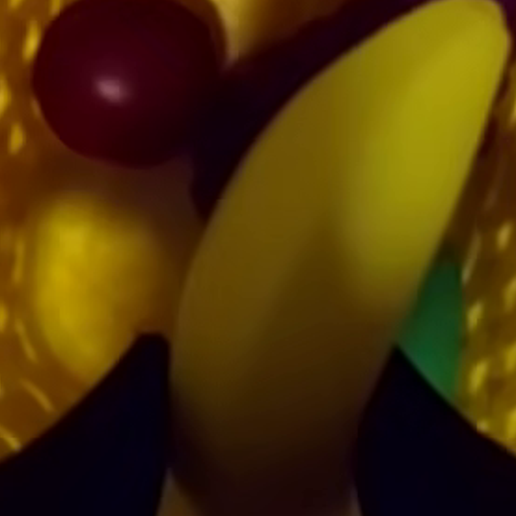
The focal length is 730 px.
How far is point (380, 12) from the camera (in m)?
0.17
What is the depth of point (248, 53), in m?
0.20
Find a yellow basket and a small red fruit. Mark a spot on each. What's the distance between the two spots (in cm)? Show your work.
Yellow basket: pixel (4, 248), depth ≈ 18.0 cm
Small red fruit: pixel (127, 64), depth ≈ 16.1 cm
Difference across the image ≈ 5.8 cm
Depth difference = 18.0 - 16.1 = 1.9 cm
Total distance = √(difference across the image² + depth difference²) = √(5.8² + 1.9²) = 6.1 cm
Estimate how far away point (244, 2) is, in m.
0.20
